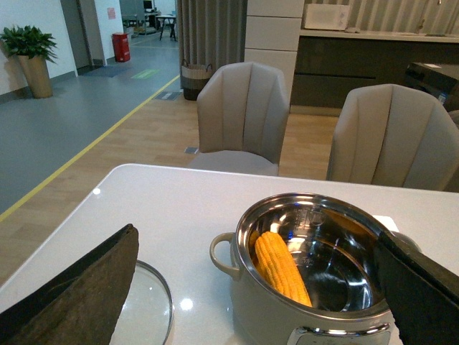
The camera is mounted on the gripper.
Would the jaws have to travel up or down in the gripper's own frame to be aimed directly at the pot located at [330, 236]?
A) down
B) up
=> A
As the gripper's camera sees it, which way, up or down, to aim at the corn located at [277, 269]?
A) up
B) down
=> B
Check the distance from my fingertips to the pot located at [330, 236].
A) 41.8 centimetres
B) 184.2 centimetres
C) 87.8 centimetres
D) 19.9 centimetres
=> A
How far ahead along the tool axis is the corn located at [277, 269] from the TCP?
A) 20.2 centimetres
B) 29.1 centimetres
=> A
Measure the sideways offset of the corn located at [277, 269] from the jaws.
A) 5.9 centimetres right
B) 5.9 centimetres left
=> A
